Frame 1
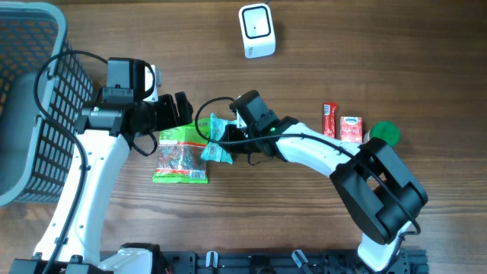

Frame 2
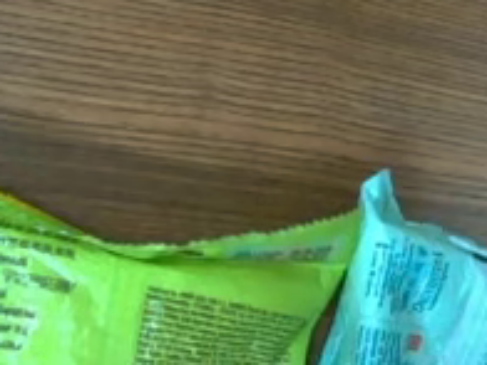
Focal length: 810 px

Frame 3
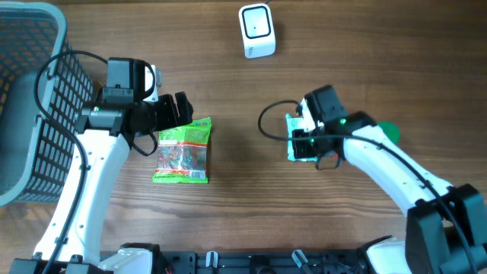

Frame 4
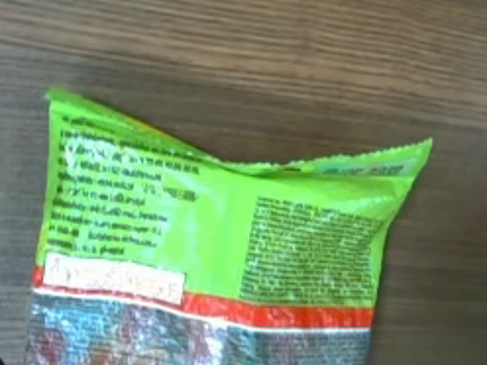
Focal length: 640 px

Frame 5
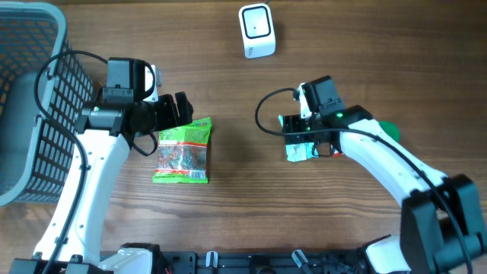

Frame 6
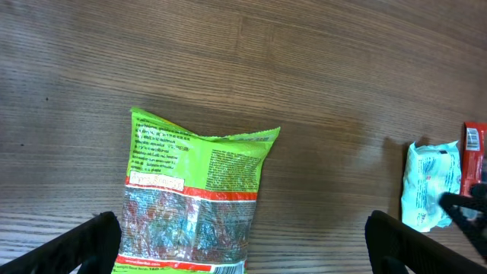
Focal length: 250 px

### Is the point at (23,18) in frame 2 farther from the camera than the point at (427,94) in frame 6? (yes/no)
No.

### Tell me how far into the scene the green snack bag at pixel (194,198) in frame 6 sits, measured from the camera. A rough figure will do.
About 232 mm.

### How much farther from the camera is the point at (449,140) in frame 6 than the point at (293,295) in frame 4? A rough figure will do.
116 mm.

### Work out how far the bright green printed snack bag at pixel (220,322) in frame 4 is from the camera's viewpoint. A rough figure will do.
About 237 mm.

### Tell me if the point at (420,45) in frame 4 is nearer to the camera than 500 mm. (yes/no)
Yes.

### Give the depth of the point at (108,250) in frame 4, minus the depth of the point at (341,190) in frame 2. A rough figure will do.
-42 mm.

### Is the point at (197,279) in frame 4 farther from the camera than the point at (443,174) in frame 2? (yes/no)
No.

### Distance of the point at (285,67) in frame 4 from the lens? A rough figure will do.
About 261 mm.

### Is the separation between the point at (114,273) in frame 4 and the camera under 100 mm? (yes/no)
No.

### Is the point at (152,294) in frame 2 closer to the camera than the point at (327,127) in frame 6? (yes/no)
Yes.

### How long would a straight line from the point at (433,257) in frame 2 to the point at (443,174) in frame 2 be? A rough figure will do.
About 51 mm.

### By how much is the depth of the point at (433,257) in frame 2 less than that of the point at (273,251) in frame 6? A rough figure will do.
42 mm.

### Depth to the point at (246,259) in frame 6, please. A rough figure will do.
About 265 mm.

